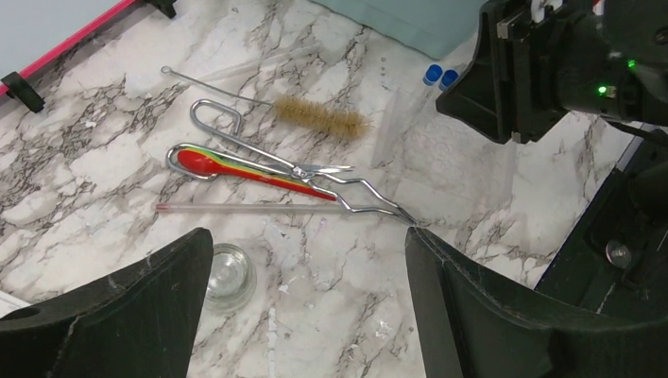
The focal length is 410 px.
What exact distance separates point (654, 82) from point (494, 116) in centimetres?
13.9

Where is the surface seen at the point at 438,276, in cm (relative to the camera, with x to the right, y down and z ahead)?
(2.7, 2.3, 10.7)

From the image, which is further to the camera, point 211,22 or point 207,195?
point 211,22

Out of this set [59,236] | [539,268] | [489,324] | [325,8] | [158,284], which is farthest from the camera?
[325,8]

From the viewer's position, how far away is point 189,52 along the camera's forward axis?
398 mm

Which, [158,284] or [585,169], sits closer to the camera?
[158,284]

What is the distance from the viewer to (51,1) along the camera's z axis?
33.0 cm

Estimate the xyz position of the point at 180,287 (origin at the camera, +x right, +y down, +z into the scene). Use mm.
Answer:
(-43, 28, 115)

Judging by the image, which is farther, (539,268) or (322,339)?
(539,268)

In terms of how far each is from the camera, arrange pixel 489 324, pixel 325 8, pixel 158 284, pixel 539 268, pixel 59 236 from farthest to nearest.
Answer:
pixel 325 8, pixel 539 268, pixel 59 236, pixel 158 284, pixel 489 324

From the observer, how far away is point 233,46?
0.411 meters

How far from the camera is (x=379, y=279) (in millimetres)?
371

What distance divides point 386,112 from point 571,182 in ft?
0.730

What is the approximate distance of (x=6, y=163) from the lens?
33.0 centimetres

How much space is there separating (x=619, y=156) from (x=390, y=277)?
330 mm

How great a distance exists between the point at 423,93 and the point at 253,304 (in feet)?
0.920

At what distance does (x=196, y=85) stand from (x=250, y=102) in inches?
2.13

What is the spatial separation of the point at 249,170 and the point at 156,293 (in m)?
0.274

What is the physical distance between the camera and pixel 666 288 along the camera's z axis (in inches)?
17.09

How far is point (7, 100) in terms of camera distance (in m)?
0.345

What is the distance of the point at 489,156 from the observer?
1.443 ft

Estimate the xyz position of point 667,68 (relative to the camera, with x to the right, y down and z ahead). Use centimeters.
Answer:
(12.1, -4.4, 14.7)

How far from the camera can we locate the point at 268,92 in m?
0.404
